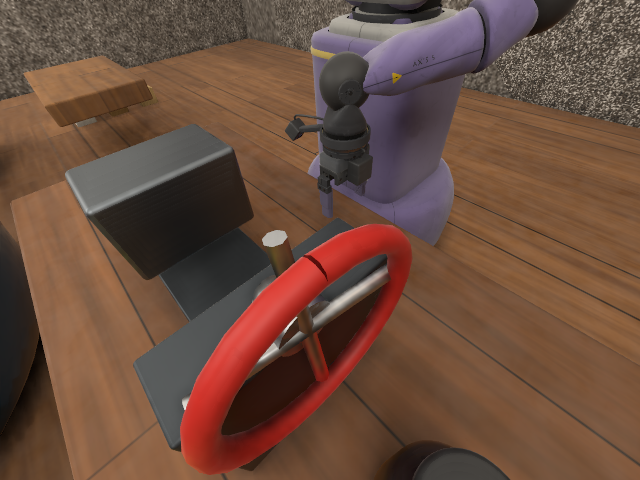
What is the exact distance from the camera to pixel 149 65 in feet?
7.718

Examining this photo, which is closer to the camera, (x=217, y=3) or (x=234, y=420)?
(x=234, y=420)

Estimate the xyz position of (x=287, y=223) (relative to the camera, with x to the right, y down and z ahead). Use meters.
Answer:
(-0.058, -0.029, 0.490)

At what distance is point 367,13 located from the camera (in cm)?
49.4

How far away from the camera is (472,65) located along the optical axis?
0.312 meters

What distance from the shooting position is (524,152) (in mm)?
1140

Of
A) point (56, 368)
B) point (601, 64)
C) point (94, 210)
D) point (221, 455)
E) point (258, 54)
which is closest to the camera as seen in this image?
point (221, 455)

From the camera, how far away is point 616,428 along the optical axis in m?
0.268

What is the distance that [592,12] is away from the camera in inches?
45.07

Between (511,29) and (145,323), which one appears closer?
(511,29)

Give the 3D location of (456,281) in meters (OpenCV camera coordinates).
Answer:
(0.193, 0.059, 0.390)

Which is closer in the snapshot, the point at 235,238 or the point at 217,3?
the point at 235,238

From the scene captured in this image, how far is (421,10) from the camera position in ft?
1.558

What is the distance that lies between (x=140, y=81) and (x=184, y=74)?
1.237 meters

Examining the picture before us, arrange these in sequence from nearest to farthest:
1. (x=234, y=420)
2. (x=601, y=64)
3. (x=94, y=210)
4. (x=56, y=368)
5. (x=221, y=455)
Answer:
(x=221, y=455) → (x=234, y=420) → (x=94, y=210) → (x=56, y=368) → (x=601, y=64)

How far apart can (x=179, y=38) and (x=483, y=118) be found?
8.585ft

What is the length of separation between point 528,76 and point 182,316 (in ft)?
6.111

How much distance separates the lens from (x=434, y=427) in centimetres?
27.6

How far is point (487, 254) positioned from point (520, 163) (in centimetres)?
54.8

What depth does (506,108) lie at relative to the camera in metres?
1.426

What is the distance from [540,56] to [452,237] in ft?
3.924

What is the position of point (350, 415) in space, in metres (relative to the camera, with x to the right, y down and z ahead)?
(0.032, 0.182, 0.287)

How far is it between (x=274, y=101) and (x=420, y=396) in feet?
5.684
